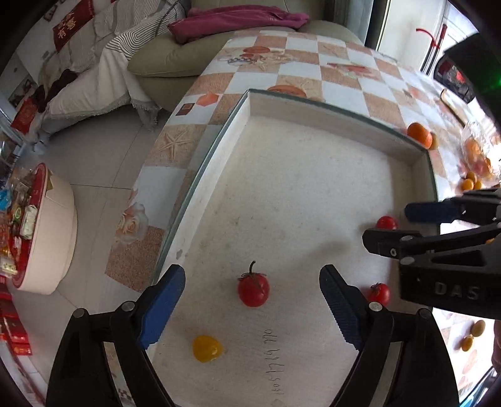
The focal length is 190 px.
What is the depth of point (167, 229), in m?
0.161
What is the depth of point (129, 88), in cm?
70.3
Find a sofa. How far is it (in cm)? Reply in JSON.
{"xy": [175, 59], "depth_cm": 52.3}
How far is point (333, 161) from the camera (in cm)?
17.0
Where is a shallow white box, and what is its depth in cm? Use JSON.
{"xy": [329, 119], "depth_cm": 17.1}
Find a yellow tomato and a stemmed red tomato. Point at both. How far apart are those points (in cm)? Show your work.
Yellow tomato: at (207, 348), depth ~ 10.6 cm
Stemmed red tomato: at (253, 290), depth ~ 11.8 cm
Difference across the image ~ 5.3 cm
Depth difference = 11.8 - 10.6 = 1.2 cm
Distance = sqrt(difference across the image**2 + depth difference**2) = sqrt(5.3**2 + 1.2**2) = 5.4 cm
